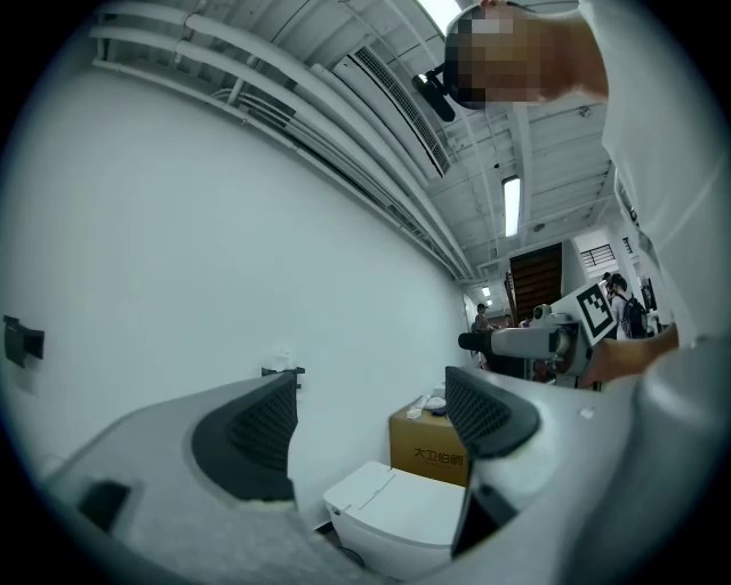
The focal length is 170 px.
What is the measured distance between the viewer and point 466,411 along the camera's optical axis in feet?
0.210

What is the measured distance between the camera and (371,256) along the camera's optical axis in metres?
1.529

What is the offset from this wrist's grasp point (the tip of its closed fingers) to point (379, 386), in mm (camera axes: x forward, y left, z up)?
(1097, -84, -668)

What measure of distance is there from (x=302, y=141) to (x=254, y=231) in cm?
92.7

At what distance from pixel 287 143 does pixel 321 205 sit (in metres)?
0.526

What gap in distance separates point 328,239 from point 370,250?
47.5 cm

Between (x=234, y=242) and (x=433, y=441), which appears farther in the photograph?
(x=433, y=441)

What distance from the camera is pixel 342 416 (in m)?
0.898

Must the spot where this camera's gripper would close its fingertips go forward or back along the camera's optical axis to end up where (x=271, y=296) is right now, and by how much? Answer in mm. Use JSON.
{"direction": "forward", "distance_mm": 676}

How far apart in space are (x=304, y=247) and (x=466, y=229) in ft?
8.505

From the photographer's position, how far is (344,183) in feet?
4.322

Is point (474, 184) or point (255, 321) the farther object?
point (474, 184)

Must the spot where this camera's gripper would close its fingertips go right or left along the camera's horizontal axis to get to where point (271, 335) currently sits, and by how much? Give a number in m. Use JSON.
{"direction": "left", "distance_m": 0.464}

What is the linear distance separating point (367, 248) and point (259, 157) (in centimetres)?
108.4

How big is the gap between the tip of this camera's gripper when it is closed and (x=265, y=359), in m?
0.791

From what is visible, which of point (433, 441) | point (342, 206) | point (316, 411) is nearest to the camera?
point (316, 411)

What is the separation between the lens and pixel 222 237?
2.116 ft

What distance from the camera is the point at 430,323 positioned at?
217.3 cm

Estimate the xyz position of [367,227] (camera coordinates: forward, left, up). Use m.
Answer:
(1.586, 0.004, 0.609)

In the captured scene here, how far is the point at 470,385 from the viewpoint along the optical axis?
64mm

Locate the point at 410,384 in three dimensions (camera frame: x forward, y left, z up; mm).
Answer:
(1521, -414, -897)

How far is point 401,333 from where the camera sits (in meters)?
1.607

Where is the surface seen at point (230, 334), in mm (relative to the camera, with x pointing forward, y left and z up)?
(603, 578, -180)

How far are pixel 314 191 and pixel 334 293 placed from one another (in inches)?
31.39

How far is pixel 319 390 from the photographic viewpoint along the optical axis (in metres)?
0.849

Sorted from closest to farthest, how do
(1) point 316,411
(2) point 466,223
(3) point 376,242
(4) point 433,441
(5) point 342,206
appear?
(1) point 316,411 → (4) point 433,441 → (5) point 342,206 → (3) point 376,242 → (2) point 466,223

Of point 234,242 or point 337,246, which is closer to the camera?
point 234,242
